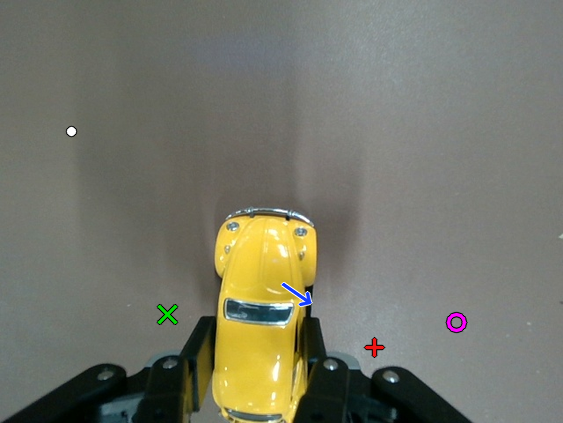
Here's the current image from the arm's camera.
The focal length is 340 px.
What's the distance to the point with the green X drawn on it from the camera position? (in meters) 0.178 m
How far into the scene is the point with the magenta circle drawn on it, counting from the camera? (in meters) 0.172 m
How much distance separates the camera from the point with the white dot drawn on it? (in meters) 0.168 m
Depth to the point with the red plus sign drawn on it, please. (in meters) 0.175 m
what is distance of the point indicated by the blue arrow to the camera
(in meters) 0.171 m
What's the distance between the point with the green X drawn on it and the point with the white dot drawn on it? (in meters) 0.104 m
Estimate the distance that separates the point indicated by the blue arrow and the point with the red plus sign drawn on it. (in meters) 0.042 m
